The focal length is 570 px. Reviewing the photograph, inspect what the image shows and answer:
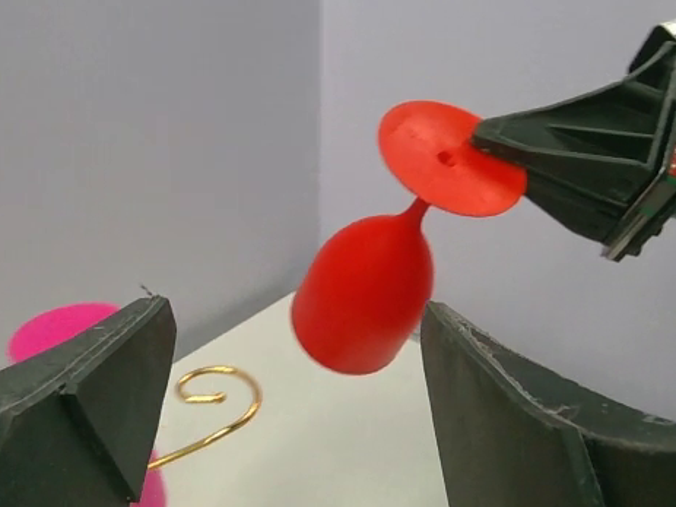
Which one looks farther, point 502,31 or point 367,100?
point 367,100

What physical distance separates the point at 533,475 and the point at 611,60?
0.731m

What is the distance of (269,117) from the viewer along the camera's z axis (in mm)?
896

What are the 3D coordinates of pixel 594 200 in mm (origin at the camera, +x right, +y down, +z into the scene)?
(122, -25, 275)

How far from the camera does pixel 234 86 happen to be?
0.820 metres

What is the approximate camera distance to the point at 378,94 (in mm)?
897

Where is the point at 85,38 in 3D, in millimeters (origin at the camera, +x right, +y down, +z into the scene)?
(-285, -242, 625)

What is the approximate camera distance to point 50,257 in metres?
0.683

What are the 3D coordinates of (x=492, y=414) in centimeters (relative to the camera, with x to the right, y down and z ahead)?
(2.4, 2.5, 9.0)

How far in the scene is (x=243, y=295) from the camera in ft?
3.269

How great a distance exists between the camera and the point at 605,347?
0.805m

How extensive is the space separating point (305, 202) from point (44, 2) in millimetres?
555

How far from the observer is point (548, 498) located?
2.69 inches

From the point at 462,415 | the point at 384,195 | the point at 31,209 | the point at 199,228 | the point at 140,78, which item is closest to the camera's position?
the point at 462,415

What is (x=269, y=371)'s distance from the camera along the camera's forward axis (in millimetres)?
857

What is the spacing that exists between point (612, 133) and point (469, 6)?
561mm

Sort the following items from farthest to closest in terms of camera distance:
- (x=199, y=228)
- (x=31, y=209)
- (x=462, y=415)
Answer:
(x=199, y=228) → (x=31, y=209) → (x=462, y=415)

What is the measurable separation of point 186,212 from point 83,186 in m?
0.171

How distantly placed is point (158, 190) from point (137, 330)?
0.698m

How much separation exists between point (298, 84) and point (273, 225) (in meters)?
0.243

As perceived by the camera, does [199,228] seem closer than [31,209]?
No

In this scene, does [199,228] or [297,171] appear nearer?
[199,228]

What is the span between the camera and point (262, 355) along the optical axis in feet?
2.915
